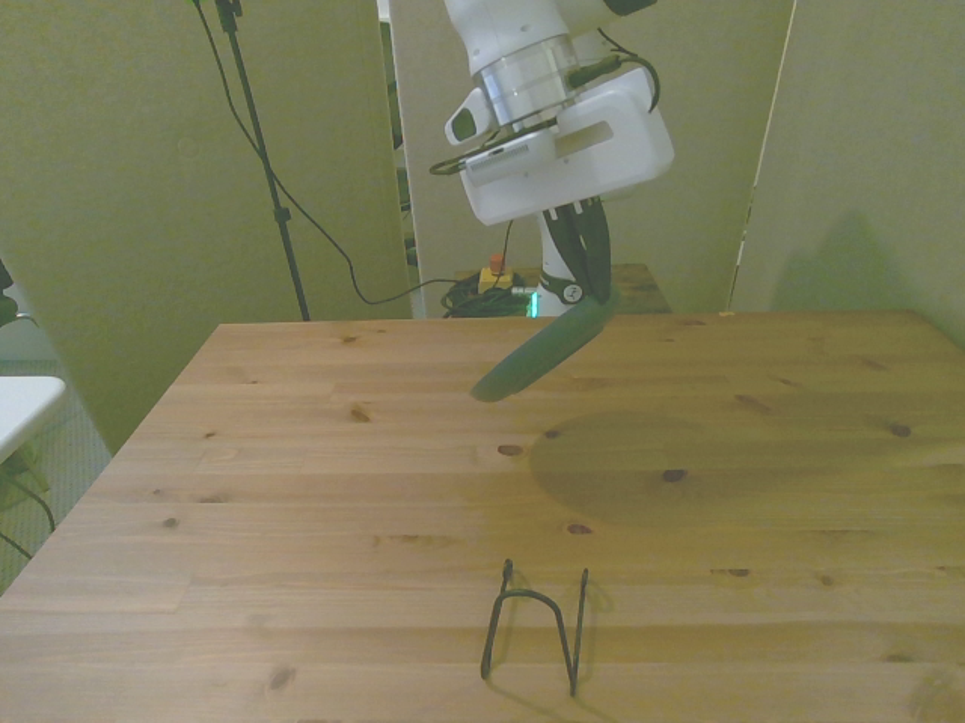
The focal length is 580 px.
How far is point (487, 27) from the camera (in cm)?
45.0
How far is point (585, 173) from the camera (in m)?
0.48
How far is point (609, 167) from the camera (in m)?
0.47
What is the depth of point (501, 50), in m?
0.45
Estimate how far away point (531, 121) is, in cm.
47.8
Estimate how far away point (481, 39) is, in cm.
45.7
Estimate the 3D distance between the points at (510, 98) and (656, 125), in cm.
11.6
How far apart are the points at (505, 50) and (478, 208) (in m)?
0.15
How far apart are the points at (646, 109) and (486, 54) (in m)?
0.13
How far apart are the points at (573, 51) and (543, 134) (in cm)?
6.6
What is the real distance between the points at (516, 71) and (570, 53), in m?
0.05
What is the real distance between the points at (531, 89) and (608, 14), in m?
0.13
